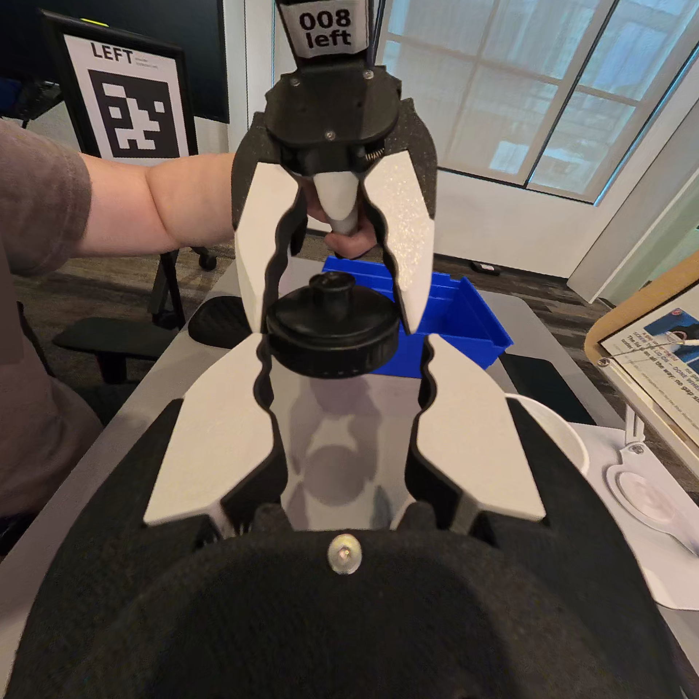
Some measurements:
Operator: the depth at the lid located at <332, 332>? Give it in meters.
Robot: about 0.12 m
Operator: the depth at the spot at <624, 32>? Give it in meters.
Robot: about 2.05 m
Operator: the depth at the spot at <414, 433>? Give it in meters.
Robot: about 0.08 m
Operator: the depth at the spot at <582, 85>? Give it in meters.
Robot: about 2.22 m
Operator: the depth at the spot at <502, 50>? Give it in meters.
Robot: about 2.11 m
